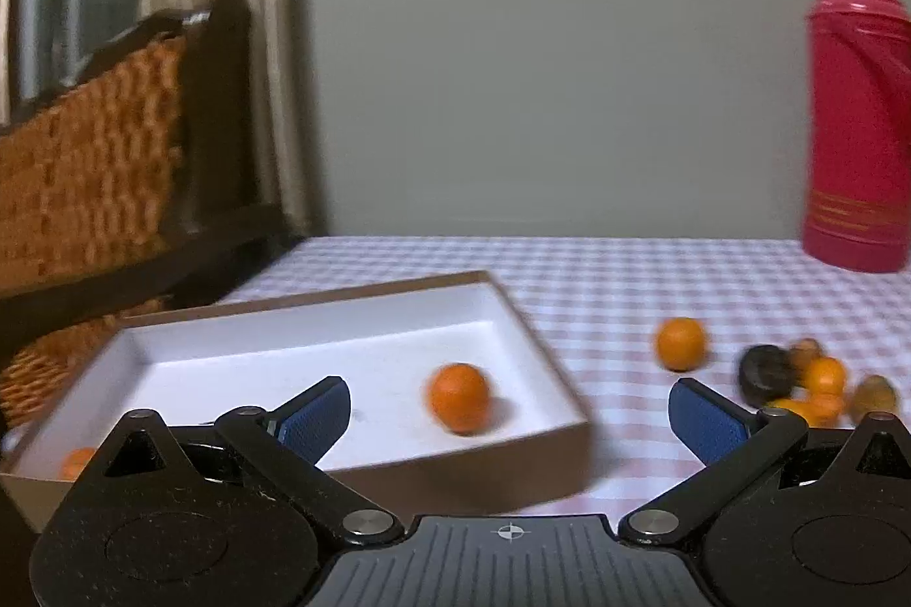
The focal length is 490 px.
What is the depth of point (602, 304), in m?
0.429
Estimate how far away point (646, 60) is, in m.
0.564
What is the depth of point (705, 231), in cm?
61.4
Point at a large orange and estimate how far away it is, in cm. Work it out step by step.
Position in the image: (458, 391)
Endpoints: (427, 399), (490, 399)
Apparent size = 490 - 427 = 63 px
Real size: about 3.4 cm
Depth = focal length * real size / apparent size = 490 * 3.4 / 63 = 26.4 cm
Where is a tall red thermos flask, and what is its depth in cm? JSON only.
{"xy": [871, 79], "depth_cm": 37.8}
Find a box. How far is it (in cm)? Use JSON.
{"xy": [190, 365], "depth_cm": 33.1}
